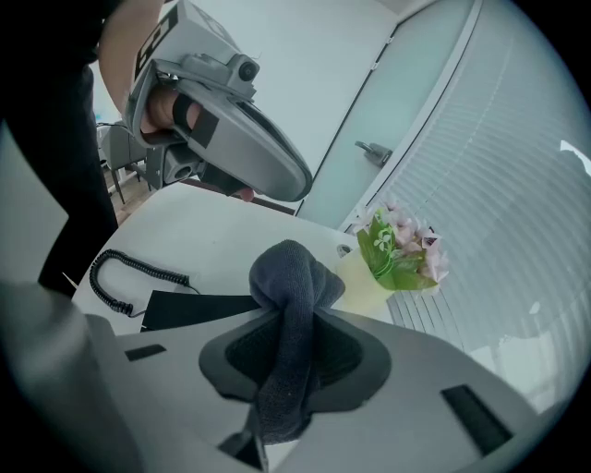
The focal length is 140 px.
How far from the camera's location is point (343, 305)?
24.4 centimetres

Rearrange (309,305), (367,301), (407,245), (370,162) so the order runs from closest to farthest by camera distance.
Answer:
(309,305), (407,245), (367,301), (370,162)

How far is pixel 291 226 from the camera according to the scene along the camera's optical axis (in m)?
0.341

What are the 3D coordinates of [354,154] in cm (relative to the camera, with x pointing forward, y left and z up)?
(68.7, -32.2, 45.5)

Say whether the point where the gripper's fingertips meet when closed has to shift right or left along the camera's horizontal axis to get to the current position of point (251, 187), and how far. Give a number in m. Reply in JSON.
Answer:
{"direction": "left", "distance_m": 0.020}

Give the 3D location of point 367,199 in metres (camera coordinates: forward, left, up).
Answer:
(0.464, -0.254, 0.132)

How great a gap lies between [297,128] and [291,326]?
1350 mm

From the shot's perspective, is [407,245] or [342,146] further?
[342,146]

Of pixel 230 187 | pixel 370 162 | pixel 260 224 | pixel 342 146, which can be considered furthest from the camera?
pixel 342 146

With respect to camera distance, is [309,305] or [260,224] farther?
[260,224]

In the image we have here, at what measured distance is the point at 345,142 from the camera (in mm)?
835

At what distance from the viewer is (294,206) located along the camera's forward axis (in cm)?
155.0

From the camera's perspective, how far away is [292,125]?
3.289 ft

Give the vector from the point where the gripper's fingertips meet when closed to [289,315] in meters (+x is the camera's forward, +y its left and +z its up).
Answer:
(-0.014, -0.002, -0.005)

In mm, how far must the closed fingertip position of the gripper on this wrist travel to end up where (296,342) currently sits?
32

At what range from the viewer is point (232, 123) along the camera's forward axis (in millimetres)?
54

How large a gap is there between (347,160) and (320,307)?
870 millimetres

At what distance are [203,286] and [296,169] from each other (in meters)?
0.198

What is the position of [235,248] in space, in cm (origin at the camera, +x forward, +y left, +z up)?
(23.7, 10.9, -2.2)

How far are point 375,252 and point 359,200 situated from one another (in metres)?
0.387

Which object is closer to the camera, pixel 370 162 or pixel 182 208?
pixel 182 208

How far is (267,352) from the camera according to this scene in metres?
0.076

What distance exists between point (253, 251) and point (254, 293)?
14.5 cm

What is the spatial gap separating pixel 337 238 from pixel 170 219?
0.402 metres

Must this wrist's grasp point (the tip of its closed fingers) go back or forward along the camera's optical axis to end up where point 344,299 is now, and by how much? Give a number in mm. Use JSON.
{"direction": "forward", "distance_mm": 145}

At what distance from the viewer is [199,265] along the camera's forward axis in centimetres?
18.7

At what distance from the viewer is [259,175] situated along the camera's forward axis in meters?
0.073
